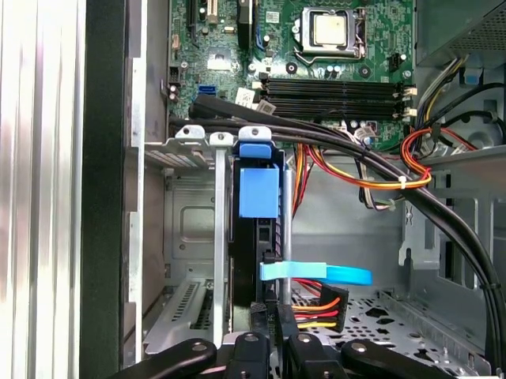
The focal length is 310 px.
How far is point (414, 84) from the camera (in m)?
0.301
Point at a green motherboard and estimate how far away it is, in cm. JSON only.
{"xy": [206, 57], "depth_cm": 30.7}
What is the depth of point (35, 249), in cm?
31.2
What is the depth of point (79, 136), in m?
0.317
